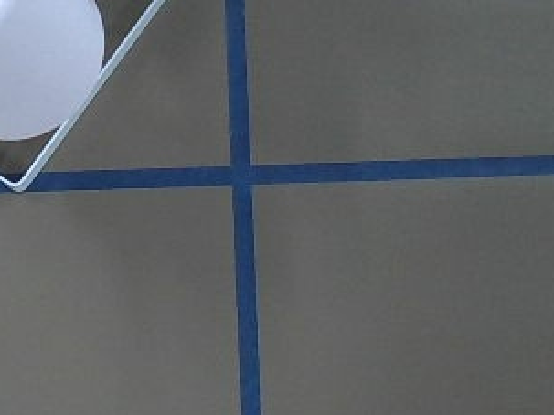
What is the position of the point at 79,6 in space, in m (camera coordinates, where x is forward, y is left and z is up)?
(0.318, 0.073, 0.075)

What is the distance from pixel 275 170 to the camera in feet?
1.435

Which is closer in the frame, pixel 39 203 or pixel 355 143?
pixel 39 203

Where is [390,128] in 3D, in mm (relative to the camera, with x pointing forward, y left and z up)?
(449, -56, 39)

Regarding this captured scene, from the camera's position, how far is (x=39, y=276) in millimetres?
411

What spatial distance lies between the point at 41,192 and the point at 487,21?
244mm

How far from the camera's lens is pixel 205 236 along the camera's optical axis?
0.427m

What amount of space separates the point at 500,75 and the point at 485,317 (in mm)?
123

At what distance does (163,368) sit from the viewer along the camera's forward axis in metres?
0.413

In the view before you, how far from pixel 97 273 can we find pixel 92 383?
2.15 inches

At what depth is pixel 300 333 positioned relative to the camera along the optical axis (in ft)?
1.396

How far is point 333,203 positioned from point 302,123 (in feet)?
0.144

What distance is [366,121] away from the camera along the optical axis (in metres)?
0.448

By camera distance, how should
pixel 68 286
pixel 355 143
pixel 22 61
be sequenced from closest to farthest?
pixel 22 61 < pixel 68 286 < pixel 355 143

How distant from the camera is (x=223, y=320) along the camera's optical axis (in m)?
0.421

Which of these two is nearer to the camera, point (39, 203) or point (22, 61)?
point (22, 61)

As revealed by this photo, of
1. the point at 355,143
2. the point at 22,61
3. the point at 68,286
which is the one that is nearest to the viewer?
the point at 22,61

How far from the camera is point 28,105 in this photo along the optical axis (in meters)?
0.316

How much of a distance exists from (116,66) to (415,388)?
0.221 m

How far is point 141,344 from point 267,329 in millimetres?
63

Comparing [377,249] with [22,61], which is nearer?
[22,61]

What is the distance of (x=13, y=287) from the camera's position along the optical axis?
0.409m

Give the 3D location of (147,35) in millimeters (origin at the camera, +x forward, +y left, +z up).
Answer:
(440, 66, 87)
